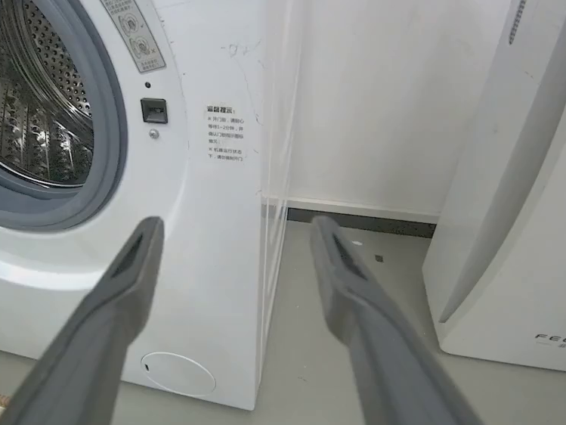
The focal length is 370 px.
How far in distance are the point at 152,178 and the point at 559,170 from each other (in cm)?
45.0

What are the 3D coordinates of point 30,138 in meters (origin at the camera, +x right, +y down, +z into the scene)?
(-0.431, -0.128, 0.578)

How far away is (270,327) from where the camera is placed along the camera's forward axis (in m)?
0.704

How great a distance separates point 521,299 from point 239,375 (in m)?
0.418

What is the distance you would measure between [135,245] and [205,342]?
0.411m

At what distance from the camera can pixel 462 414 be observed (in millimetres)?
63

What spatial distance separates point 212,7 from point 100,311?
23.5 cm

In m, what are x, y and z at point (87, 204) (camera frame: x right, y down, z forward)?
(-0.214, -0.009, 0.381)

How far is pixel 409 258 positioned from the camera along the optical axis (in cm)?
88.6

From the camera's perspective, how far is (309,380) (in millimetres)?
636

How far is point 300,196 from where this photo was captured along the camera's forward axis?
0.915m

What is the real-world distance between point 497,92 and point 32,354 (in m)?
0.826

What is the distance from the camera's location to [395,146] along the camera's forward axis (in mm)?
823

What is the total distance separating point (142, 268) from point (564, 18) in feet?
1.642

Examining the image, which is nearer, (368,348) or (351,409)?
(368,348)

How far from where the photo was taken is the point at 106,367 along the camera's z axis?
0.066m

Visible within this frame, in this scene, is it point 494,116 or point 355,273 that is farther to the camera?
point 494,116

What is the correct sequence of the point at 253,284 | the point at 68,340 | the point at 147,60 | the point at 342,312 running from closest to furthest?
1. the point at 68,340
2. the point at 342,312
3. the point at 147,60
4. the point at 253,284

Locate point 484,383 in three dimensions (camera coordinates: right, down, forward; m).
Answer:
(0.333, 0.286, 0.664)

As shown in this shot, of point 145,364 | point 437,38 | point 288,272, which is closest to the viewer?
point 145,364

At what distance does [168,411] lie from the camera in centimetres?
56.9

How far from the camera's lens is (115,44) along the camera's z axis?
0.282m

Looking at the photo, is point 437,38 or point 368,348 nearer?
point 368,348
